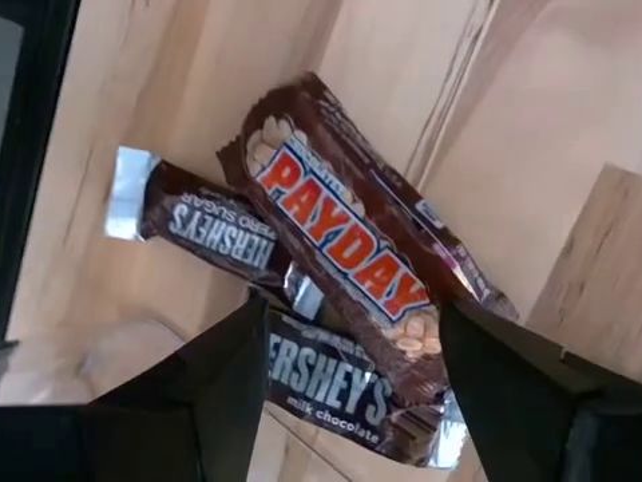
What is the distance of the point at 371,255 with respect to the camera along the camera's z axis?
4.86 inches

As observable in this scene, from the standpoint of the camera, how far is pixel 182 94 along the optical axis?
151 mm

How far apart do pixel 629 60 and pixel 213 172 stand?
129 mm

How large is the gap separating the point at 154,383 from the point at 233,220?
81 millimetres

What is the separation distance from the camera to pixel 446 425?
133 millimetres

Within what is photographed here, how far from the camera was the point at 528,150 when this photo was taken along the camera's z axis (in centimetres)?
12.6

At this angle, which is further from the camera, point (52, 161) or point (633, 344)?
point (52, 161)

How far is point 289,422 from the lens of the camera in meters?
0.15

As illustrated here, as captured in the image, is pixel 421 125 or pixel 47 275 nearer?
pixel 421 125

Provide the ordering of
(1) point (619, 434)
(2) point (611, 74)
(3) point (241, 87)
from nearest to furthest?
(1) point (619, 434)
(2) point (611, 74)
(3) point (241, 87)

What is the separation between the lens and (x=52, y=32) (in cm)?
16.1

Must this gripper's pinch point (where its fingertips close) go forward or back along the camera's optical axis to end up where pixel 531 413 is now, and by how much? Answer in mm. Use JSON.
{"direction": "back", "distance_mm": 41}

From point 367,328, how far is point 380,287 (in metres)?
0.01

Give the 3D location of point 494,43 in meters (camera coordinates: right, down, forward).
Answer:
(0.050, -0.057, 0.125)

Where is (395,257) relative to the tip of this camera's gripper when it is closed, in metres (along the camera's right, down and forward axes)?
(0.011, -0.014, 0.013)

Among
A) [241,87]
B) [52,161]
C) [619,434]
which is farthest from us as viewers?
[52,161]

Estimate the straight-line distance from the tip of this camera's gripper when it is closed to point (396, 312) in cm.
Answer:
1.9

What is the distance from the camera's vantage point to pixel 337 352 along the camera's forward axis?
138 mm

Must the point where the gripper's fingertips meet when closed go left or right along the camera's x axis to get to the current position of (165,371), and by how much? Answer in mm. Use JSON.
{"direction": "left", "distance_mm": 35}

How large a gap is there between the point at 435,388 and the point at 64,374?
151 millimetres

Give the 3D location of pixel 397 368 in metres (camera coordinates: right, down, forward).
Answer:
(0.023, 0.038, 0.129)

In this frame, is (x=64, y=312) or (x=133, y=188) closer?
(x=133, y=188)

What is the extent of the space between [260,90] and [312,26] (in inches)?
1.03

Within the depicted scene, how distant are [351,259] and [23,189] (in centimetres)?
14.0

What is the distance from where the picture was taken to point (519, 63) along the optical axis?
0.408 ft

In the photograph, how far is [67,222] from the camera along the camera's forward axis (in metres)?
0.17

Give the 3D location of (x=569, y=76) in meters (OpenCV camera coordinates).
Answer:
(0.070, -0.046, 0.122)
